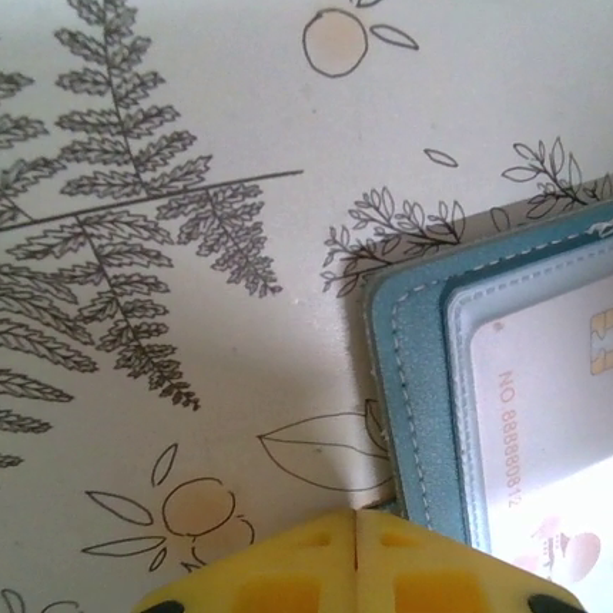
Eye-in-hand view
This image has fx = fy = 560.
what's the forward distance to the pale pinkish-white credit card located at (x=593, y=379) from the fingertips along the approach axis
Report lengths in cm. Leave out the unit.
1.3

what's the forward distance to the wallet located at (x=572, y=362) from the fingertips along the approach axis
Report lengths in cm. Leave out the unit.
1.2

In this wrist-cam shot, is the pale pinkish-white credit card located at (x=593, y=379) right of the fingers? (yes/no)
yes

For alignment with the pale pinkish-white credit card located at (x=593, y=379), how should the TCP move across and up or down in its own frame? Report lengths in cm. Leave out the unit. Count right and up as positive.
(4.1, 2.2)

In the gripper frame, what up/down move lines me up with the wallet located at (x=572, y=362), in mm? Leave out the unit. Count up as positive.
27

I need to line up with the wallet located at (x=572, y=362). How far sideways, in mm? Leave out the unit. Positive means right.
36

